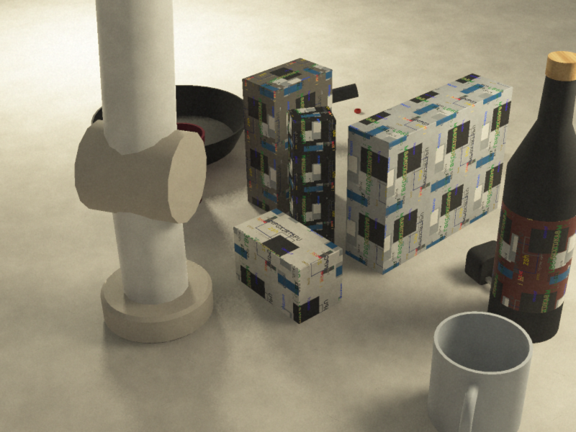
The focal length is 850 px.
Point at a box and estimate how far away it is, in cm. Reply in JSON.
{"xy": [312, 168], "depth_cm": 95.8}
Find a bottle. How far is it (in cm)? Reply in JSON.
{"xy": [539, 212], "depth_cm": 80.8}
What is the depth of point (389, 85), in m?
1.486
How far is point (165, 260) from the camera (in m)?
0.877
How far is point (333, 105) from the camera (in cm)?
141.6
